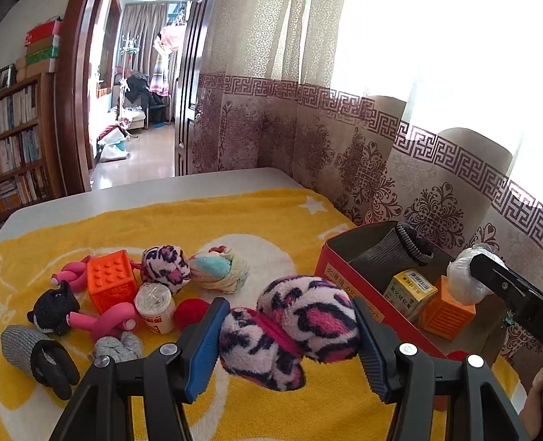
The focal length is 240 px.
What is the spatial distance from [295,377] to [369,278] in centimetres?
23.5

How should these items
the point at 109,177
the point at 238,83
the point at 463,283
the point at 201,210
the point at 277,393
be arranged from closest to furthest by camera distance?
1. the point at 463,283
2. the point at 277,393
3. the point at 201,210
4. the point at 238,83
5. the point at 109,177

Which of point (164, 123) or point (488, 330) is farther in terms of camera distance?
point (164, 123)

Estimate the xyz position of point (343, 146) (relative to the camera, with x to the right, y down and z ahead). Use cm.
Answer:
(14.9, -16.1, 48.3)

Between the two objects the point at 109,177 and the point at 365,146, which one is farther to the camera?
the point at 109,177

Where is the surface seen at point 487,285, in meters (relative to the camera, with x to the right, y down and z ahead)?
(0.150, 0.043, 0.114)

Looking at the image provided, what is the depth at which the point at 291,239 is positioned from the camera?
378 mm

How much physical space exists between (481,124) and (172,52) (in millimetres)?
4420

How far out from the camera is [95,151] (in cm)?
231.6

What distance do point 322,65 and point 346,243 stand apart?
1.202ft

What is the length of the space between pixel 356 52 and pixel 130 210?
20.73 inches

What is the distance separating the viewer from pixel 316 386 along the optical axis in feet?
0.580

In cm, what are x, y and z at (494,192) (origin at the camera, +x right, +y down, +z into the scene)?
(34.5, -5.3, 25.7)

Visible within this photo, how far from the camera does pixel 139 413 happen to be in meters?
0.131

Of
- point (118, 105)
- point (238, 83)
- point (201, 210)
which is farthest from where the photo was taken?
point (118, 105)

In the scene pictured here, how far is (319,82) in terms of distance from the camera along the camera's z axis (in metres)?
0.439

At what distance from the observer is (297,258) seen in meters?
0.339

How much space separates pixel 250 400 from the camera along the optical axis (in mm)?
163

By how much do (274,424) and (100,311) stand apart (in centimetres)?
19.6

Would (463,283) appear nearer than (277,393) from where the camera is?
Yes

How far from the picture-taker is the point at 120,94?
2847 mm

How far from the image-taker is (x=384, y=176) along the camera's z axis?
0.365 meters

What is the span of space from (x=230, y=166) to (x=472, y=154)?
0.565m
